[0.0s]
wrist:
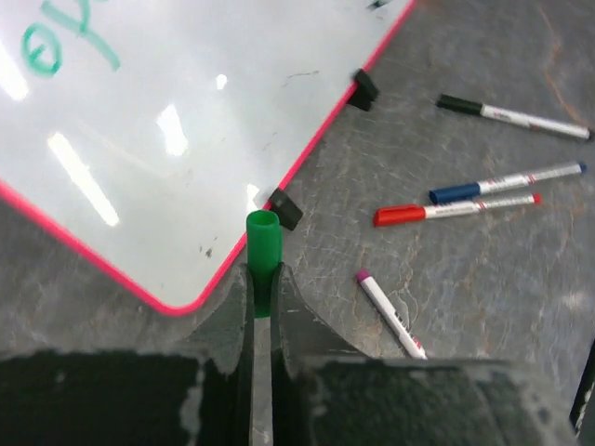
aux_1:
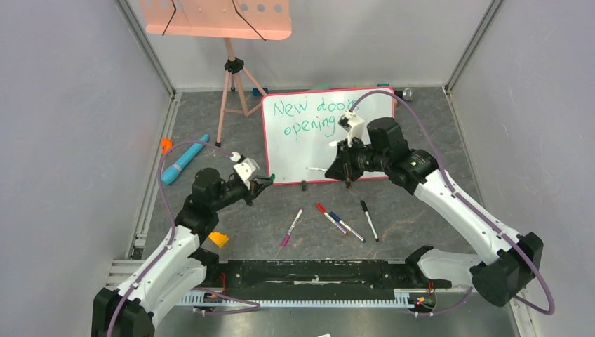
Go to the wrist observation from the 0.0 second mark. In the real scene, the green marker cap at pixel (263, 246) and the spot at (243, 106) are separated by 20 centimeters, point to point.
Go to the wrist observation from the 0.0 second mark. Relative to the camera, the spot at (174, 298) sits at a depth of 27 centimeters.
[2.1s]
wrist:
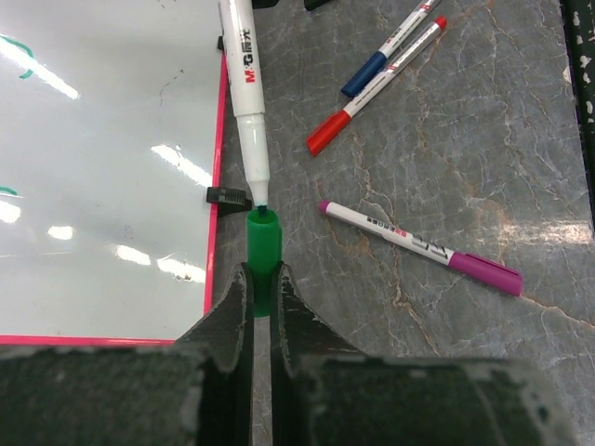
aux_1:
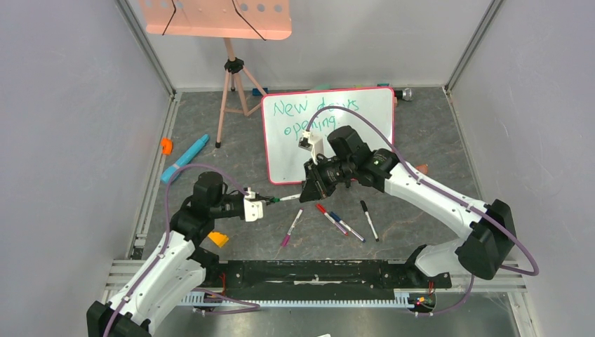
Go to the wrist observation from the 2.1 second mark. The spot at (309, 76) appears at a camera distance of 36 centimeters.
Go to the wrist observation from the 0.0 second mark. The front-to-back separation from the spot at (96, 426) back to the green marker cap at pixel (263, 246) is 10 centimeters.
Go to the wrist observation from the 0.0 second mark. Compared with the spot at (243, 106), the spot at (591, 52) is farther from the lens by 14 centimeters.
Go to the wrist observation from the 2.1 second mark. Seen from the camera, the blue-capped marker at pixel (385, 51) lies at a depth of 32 centimeters.
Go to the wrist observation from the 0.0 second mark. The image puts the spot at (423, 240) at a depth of 34 centimeters.
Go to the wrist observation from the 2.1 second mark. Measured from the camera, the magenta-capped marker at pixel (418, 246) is 27 centimeters away.
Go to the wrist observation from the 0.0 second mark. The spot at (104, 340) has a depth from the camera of 29 centimeters.
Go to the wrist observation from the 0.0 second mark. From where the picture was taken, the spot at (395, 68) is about 43 centimeters away.
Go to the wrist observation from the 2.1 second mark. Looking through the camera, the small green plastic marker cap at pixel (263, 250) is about 13 centimeters away.
